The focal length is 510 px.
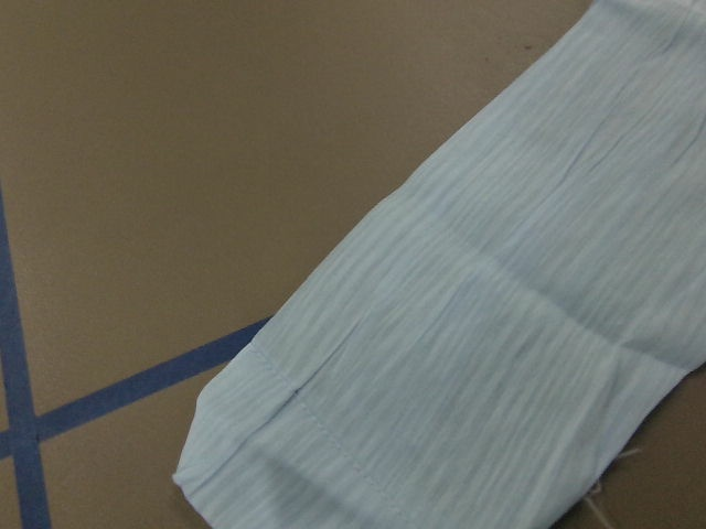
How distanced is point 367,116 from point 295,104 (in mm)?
36

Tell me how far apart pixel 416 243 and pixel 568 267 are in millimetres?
58

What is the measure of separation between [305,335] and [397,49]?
149 millimetres

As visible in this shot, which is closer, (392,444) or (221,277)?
(392,444)

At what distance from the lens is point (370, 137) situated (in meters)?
0.230

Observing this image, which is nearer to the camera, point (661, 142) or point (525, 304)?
point (525, 304)

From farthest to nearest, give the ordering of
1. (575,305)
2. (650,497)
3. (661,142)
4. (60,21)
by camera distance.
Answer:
(60,21)
(661,142)
(575,305)
(650,497)

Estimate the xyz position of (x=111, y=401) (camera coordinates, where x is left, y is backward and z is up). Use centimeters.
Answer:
(9.0, -19.1, -5.0)

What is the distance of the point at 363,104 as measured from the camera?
23.8 cm

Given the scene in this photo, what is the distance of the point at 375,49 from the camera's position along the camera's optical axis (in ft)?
0.825

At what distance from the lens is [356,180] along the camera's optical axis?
0.221 m

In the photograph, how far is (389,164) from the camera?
223 millimetres

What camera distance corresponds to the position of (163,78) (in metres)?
0.256

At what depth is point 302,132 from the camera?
23.4cm

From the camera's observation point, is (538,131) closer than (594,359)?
No

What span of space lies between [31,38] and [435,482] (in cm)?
30.2

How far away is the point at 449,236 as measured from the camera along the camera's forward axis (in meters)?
0.205

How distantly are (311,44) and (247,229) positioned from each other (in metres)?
0.107

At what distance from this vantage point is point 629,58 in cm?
23.5

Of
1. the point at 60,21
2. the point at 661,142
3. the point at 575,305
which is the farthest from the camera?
the point at 60,21

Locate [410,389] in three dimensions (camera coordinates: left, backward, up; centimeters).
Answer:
(-2.0, -18.1, -4.3)

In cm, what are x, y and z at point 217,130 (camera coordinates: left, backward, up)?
(6.3, -23.9, 6.4)

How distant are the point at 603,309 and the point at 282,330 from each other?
4.68 inches
